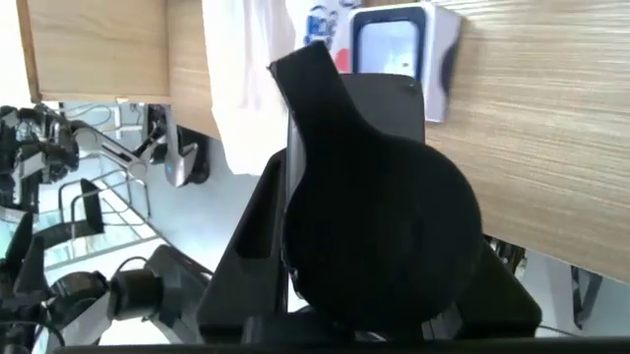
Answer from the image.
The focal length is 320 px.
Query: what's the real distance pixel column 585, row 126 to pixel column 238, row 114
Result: That's roughly 40.6 cm.
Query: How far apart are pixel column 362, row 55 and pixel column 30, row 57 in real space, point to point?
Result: That's roughly 65.1 cm.
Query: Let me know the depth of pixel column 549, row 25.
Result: It's roughly 28.0 cm from the lens.
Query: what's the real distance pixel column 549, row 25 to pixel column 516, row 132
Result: Approximately 9.5 cm.
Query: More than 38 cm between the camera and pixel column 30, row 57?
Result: yes
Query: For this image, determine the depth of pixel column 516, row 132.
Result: Estimated at 30.6 cm.
